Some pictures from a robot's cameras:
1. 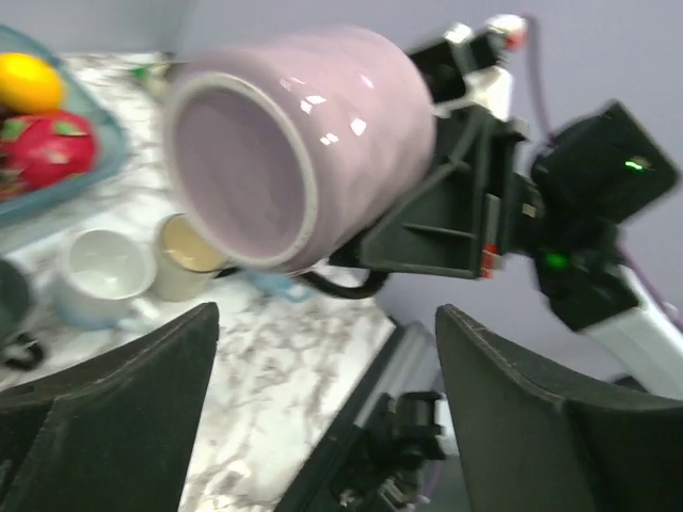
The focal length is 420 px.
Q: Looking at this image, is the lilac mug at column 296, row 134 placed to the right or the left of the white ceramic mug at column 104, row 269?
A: Right
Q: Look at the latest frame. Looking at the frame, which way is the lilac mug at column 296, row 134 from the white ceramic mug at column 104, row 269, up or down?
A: Up
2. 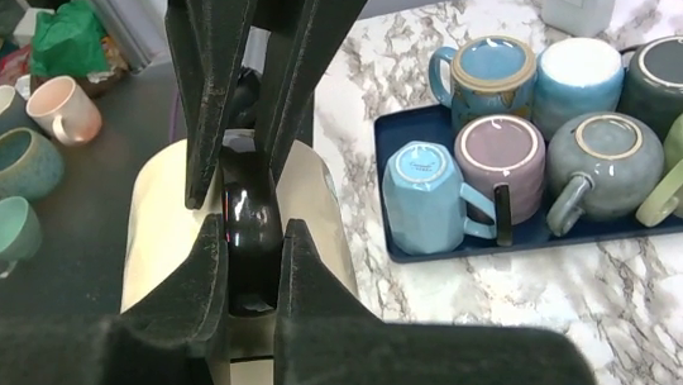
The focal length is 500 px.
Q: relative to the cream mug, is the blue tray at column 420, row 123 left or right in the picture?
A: Right
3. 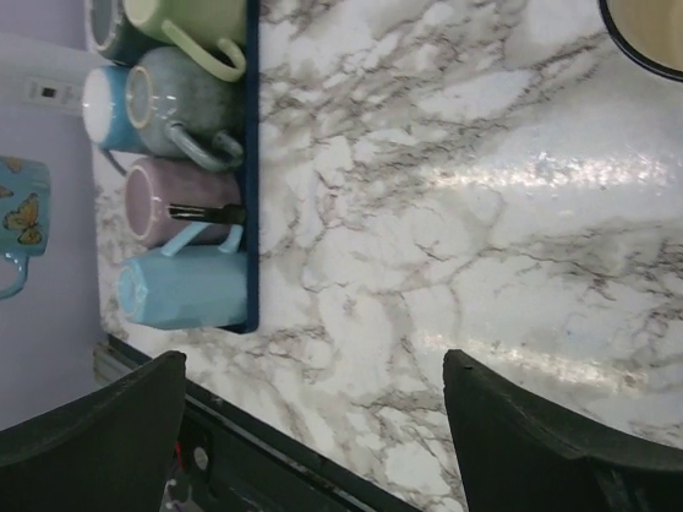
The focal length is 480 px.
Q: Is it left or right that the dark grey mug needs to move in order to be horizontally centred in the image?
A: Right
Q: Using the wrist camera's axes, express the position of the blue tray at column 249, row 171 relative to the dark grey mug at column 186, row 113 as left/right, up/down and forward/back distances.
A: 48 mm right, then 41 mm down, then 37 mm forward
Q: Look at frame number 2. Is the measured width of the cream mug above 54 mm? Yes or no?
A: Yes
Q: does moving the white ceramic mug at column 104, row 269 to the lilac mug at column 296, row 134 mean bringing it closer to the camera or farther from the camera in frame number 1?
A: Closer
